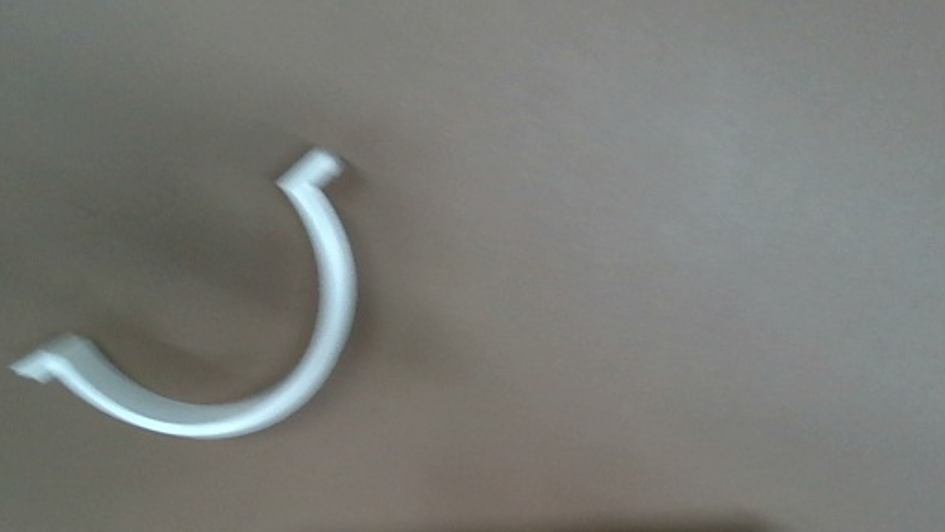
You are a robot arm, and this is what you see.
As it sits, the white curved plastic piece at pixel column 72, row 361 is 2.3 cm tall.
